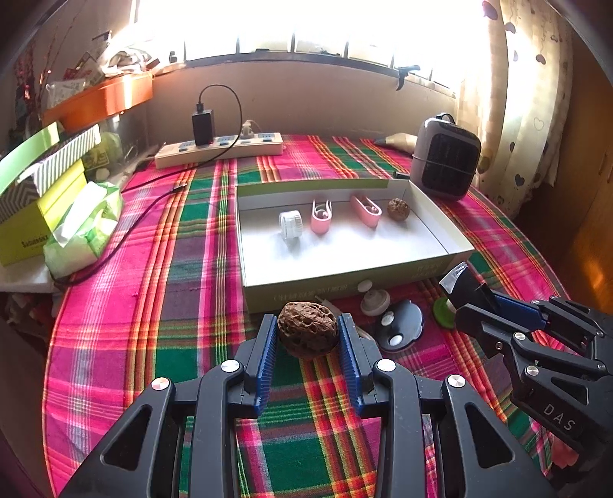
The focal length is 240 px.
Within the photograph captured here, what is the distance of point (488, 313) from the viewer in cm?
10.5

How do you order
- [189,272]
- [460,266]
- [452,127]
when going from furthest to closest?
[452,127]
[189,272]
[460,266]

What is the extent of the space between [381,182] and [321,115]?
381 millimetres

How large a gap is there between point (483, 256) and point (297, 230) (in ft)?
0.84

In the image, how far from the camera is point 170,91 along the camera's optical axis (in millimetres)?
405

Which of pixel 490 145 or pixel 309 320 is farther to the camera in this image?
pixel 490 145

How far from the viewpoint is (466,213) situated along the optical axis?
337 mm

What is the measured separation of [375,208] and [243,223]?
156mm

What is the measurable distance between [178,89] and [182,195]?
377 mm

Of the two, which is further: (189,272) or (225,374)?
(189,272)

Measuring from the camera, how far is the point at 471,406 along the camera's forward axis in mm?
51

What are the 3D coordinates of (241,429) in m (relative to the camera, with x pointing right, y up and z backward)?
(-0.042, -0.110, -0.121)

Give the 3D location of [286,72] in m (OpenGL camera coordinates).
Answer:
(-0.048, 0.467, -0.450)

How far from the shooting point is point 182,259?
21.6cm

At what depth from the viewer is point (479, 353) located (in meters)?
0.17

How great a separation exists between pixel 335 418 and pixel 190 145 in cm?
48.6

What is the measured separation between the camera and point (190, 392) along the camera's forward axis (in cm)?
6.7

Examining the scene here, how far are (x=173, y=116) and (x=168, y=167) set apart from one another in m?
0.22

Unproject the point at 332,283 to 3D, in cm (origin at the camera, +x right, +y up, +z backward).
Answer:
(2.0, -1.7, -17.7)

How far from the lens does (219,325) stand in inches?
6.86

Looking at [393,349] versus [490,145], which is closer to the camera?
[393,349]

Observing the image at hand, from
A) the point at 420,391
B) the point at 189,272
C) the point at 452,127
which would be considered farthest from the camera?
the point at 452,127

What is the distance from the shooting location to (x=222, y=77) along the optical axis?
42.5 cm
